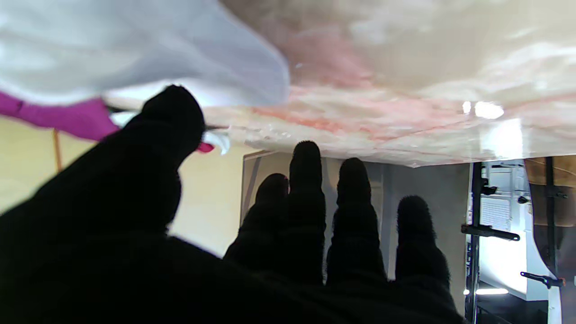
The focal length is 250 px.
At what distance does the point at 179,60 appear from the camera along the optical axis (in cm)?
10.5

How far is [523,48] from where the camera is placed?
0.303 feet

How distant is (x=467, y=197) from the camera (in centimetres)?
56.9

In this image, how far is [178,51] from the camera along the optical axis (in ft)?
0.333

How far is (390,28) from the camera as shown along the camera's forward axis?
3.48 inches

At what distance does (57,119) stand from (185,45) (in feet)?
0.864

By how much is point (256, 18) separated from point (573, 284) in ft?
3.891

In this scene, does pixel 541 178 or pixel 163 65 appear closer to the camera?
pixel 163 65

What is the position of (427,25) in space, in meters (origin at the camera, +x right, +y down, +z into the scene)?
(0.048, -0.046, 0.085)

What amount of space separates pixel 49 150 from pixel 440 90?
2.364 ft

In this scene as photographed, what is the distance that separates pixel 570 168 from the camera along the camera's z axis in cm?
78.5

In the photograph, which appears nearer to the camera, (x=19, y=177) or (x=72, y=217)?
(x=72, y=217)

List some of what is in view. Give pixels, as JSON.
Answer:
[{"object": "table", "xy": [484, 110]}]

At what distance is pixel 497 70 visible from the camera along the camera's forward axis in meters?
0.109

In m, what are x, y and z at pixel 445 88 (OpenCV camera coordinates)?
(0.084, -0.038, 0.132)

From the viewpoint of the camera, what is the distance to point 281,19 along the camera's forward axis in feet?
0.292

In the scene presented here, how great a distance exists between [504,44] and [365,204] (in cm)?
8.2
